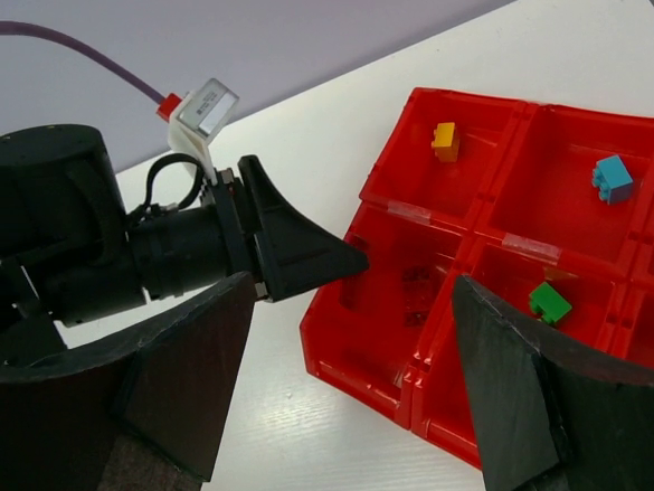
Q1. To slide the yellow brick @ (446, 140) until it touches the teal brick @ (612, 178), which way, left or right, must the yellow brick @ (446, 140) be pushed as seen in the image?
(A) right
(B) left
A1. A

Q2. If the box drawn around the yellow brick @ (446, 140) is expanded until it covers the teal brick @ (612, 178) too, which vertical edge of the box stays where it was, the right or left one?
(A) right
(B) left
A2. B

